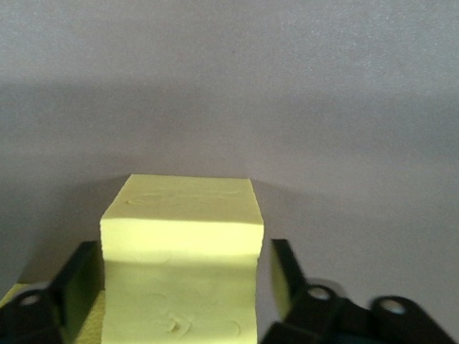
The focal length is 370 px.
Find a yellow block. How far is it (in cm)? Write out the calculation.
Location: (182, 238)
Endpoints: (104, 260), (256, 260)
Apparent size = 256 - 104 = 152 px
True size ≈ 5.5 cm
Distance from the camera = focal length * true size / apparent size = 370 * 5.5 / 152 = 13.4 cm
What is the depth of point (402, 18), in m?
0.181
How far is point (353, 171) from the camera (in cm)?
19.2
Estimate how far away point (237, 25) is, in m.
0.182
